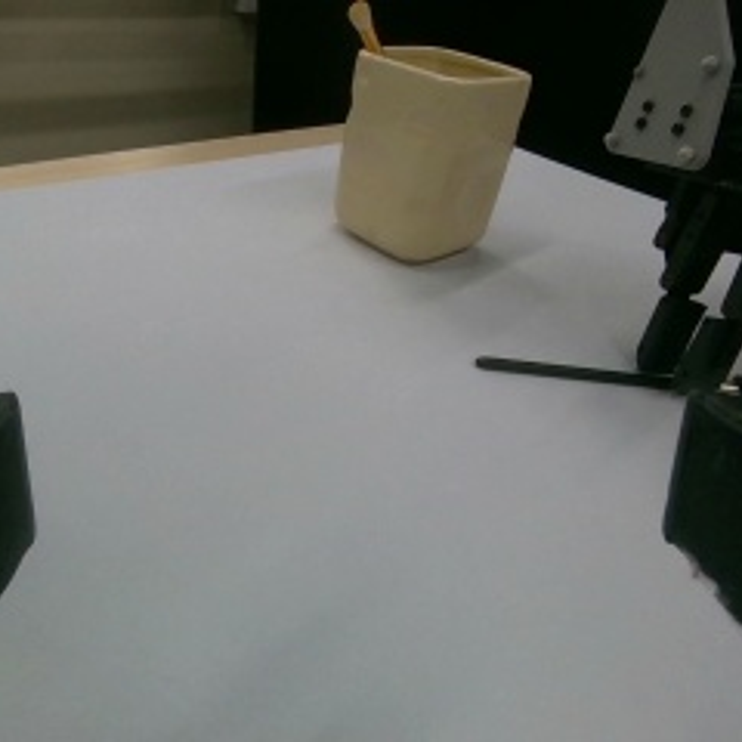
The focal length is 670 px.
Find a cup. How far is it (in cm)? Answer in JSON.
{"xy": [437, 103], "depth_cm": 35.6}
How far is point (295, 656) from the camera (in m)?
0.192
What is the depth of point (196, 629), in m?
0.195
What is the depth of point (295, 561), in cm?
22.0
